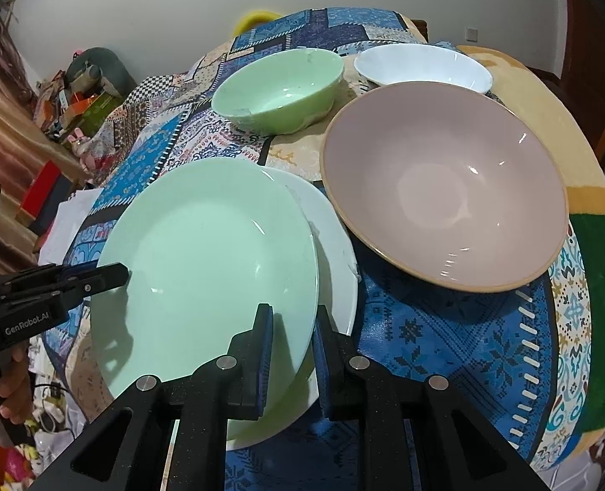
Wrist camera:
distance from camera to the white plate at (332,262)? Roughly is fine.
14 cm.
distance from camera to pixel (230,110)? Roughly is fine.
25 cm.
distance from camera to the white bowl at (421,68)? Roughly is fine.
23 cm.
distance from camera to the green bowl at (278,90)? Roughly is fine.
28 cm.
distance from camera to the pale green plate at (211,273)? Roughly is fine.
15 cm.
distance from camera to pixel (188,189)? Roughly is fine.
17 cm.
